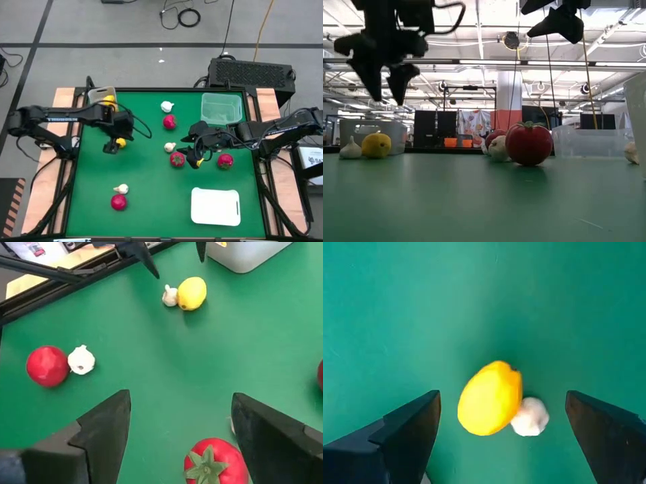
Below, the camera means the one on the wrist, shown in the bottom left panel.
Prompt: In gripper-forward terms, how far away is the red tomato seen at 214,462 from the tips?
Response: about 9.2 centimeters

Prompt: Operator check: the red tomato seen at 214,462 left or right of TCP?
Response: right

